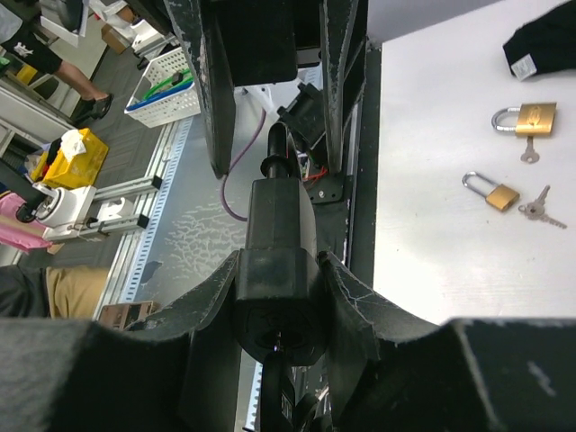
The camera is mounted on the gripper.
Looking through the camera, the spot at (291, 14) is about 17.9 centimeters away.
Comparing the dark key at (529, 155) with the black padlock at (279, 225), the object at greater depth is the dark key.
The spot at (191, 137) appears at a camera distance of 90.2 centimeters.
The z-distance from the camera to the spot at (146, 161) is 260.9 centimeters.
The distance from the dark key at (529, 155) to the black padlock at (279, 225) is 48.2 centimeters.
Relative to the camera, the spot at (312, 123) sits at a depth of 51.4 centimeters.
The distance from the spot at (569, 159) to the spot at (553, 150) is 2.1 centimeters.
